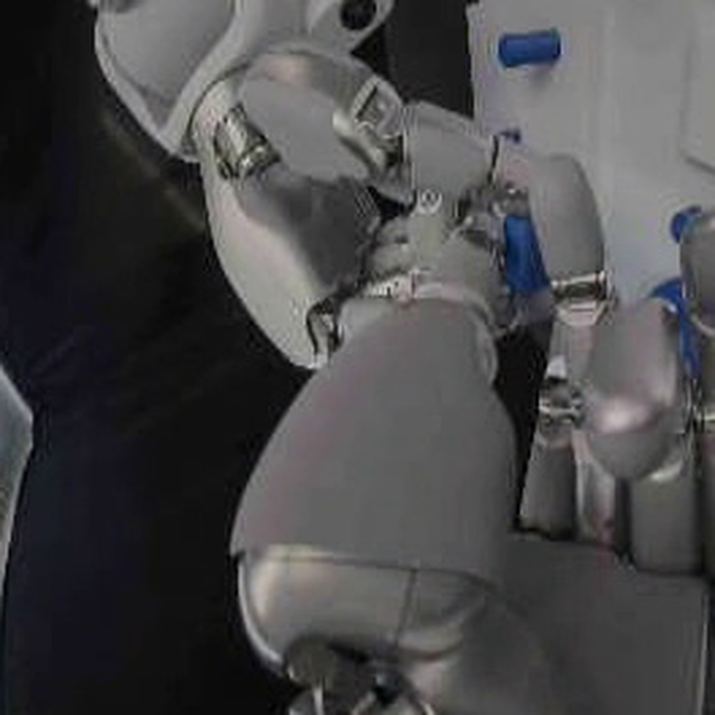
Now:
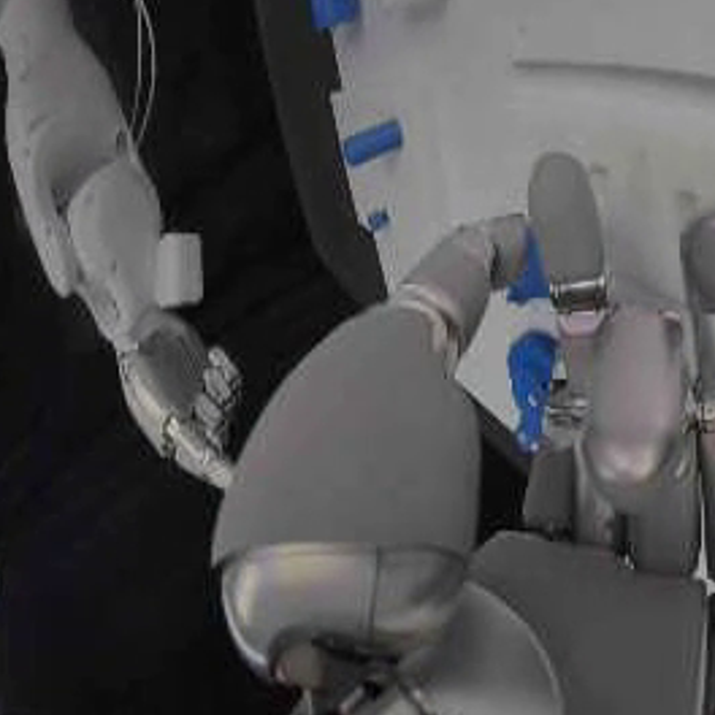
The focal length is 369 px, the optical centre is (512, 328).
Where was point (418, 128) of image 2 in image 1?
[580, 44]
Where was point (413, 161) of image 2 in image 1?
[567, 77]
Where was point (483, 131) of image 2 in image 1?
[666, 54]
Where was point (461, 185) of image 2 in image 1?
[625, 111]
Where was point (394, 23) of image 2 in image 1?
out of view
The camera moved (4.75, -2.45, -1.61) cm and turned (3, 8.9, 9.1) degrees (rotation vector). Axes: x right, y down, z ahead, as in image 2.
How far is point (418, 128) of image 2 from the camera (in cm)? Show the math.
Same point in image 1: (580, 44)
Lens distortion: too large to triangulate
Estimated depth: about 19.9 cm
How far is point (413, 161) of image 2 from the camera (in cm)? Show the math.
Same point in image 1: (567, 77)
Lens distortion: too large to triangulate
Estimated depth: about 21.8 cm
